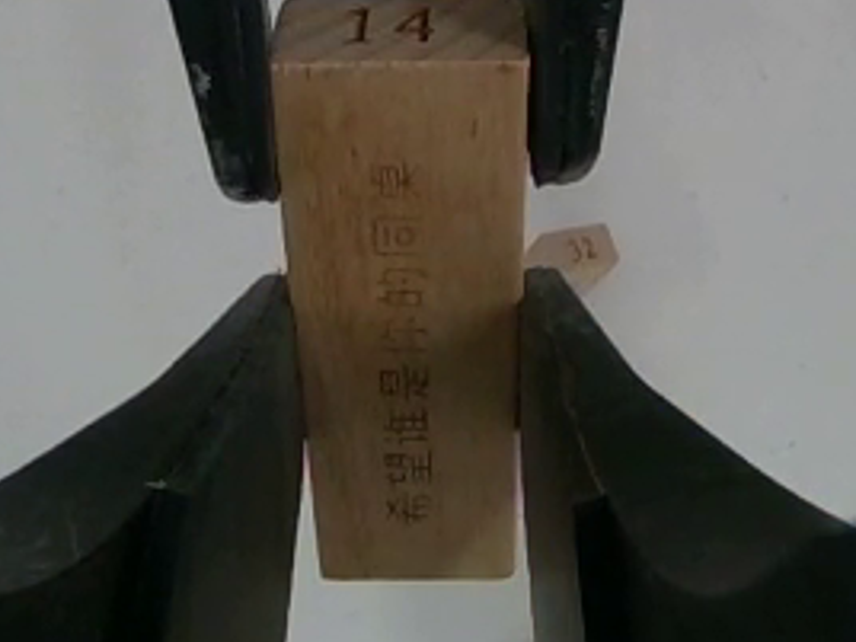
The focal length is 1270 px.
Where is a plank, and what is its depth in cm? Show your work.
Location: (400, 91)
Endpoints: (292, 285), (519, 285)
Apparent span = 519 - 292 = 227 px
Real span ≈ 2.4 cm
Depth = focal length × real span / apparent span = 1270 × 2.4 / 227 = 13.4 cm
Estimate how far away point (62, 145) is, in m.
0.454
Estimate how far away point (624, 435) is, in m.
0.094
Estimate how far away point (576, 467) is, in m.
0.090
